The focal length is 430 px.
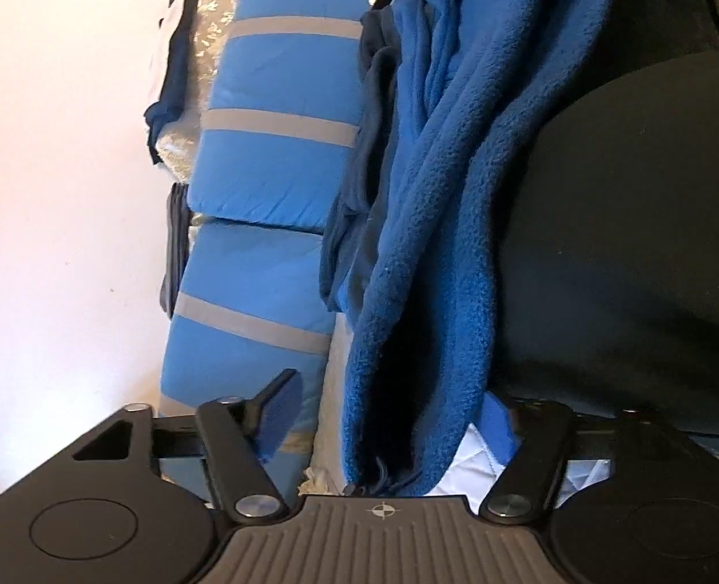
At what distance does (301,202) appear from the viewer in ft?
2.56

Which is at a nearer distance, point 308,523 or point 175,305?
point 308,523

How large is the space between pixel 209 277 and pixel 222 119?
31.5 centimetres

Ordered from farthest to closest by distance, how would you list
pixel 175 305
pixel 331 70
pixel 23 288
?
pixel 23 288 > pixel 175 305 > pixel 331 70

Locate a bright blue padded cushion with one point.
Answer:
(277,125)

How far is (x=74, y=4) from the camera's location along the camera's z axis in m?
0.86

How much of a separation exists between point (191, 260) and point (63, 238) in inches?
21.67

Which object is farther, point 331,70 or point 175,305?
point 175,305

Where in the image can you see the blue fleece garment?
(443, 216)

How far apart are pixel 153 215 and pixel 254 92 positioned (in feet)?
1.69

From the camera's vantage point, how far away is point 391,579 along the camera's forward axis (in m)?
0.04

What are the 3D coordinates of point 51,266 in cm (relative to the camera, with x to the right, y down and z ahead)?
(-91.6, -6.7, 102.1)

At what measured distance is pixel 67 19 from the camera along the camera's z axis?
0.87 metres

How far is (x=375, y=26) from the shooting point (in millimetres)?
572

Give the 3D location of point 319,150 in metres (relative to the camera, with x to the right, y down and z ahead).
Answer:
(-0.076, -0.261, 0.754)

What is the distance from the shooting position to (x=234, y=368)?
31.28 inches

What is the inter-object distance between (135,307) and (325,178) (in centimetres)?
71.4

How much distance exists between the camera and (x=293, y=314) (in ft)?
2.59

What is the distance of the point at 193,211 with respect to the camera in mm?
913
